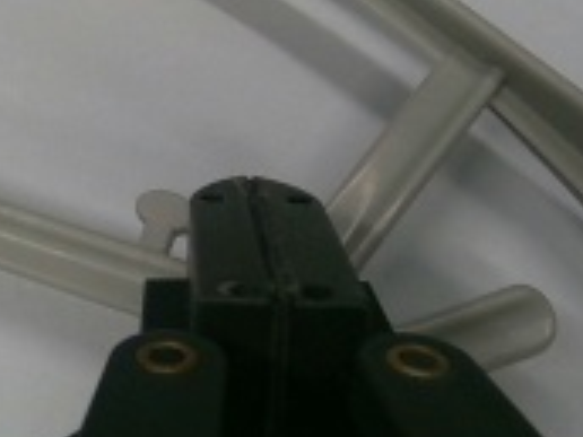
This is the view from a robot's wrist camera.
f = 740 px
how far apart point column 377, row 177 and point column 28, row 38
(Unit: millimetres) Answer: About 79mm, straight-line.
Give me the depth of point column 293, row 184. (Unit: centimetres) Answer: About 12.8cm from the camera.
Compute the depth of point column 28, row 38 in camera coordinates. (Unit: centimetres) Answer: About 14.7cm.
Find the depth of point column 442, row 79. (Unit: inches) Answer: That's 5.1in.
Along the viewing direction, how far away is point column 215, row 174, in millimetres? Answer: Around 135mm.
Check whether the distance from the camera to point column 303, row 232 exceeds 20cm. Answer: No.
